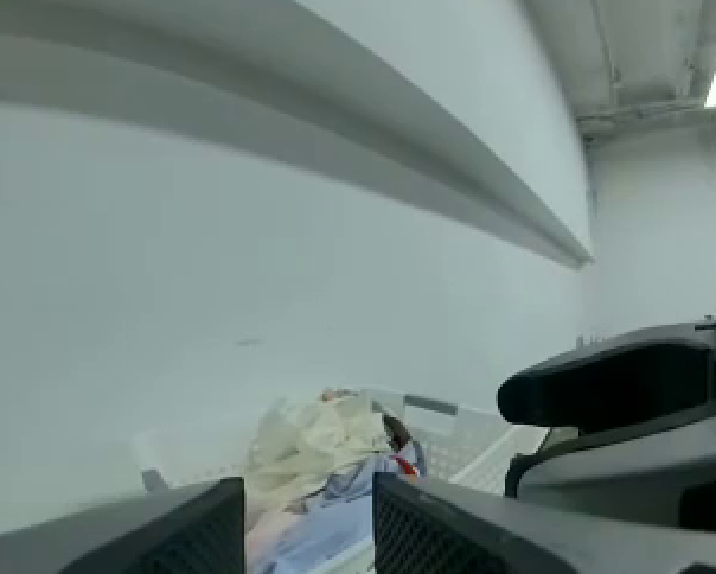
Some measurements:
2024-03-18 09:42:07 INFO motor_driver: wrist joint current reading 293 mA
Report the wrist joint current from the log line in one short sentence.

The wrist joint current reading was 293 mA.

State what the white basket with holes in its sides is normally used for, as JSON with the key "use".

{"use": "holding laundry"}

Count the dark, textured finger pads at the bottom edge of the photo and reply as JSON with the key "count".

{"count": 2}

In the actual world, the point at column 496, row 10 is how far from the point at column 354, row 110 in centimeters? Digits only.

103.6

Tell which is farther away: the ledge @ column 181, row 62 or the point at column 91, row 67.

ledge @ column 181, row 62

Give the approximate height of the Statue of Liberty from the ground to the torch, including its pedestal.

About 93 metres

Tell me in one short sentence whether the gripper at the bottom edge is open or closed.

The gripper is open.

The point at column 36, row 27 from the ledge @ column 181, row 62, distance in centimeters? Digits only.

19.1

